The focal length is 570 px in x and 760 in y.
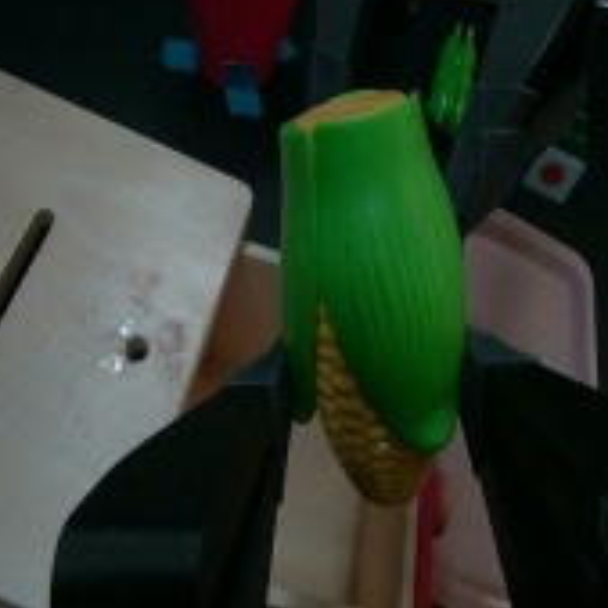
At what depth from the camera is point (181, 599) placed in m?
0.073

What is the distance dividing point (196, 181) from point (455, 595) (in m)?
0.196

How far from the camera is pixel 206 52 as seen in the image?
1.322 ft

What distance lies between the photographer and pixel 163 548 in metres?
0.074

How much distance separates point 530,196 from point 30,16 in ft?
1.237

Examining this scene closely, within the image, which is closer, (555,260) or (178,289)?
(178,289)

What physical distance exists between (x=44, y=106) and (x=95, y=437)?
125mm

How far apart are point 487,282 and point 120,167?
224 millimetres

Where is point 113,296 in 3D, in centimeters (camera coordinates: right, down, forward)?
(-7.7, -0.2, 23.5)

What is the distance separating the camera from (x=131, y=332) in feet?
0.757

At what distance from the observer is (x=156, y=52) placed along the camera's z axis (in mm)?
416

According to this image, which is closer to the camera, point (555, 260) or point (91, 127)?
point (91, 127)

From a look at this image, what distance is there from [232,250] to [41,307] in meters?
0.077

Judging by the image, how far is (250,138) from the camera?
402mm

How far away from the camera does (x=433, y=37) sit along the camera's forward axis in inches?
19.31

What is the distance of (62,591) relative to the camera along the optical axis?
0.243 feet

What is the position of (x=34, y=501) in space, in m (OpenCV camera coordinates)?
(-0.092, 0.051, 0.202)

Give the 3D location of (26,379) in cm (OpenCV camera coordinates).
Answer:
(-10.2, 2.1, 21.8)

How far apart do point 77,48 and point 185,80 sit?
75mm

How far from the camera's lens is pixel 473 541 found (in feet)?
0.961

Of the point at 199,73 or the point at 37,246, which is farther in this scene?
the point at 199,73
